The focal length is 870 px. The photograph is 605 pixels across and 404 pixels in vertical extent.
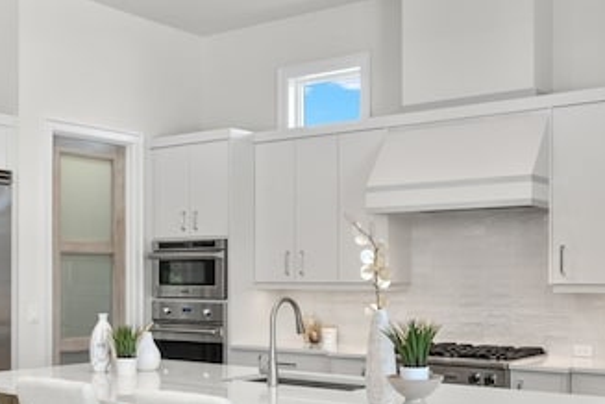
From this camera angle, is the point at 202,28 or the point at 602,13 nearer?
the point at 602,13

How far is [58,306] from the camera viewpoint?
6.21m

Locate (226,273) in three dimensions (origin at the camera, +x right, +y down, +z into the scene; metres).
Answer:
(-0.56, 0.52, 6.37)

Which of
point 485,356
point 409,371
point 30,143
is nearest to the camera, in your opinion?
point 409,371

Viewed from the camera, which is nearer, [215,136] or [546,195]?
[546,195]

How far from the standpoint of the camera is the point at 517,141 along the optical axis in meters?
5.20

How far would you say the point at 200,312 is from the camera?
6447 millimetres

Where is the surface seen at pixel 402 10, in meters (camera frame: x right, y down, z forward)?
(0.66, -1.26, 5.96)

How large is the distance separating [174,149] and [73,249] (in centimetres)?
109

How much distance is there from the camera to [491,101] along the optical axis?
5548mm

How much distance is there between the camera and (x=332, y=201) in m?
6.09

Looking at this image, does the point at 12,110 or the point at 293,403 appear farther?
the point at 12,110

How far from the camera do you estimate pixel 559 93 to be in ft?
17.4

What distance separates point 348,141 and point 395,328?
3160 mm

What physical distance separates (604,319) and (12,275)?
3803 mm

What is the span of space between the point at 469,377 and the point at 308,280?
1531 mm

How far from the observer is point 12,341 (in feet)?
18.8

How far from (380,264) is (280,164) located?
127 inches

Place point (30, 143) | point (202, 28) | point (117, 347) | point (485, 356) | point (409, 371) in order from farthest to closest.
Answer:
1. point (202, 28)
2. point (30, 143)
3. point (485, 356)
4. point (117, 347)
5. point (409, 371)

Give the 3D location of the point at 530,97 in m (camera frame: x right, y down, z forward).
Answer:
(1.36, -0.62, 5.35)

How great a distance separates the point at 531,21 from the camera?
17.7 feet

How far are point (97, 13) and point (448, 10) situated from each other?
261 centimetres

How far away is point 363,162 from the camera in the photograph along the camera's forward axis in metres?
5.97
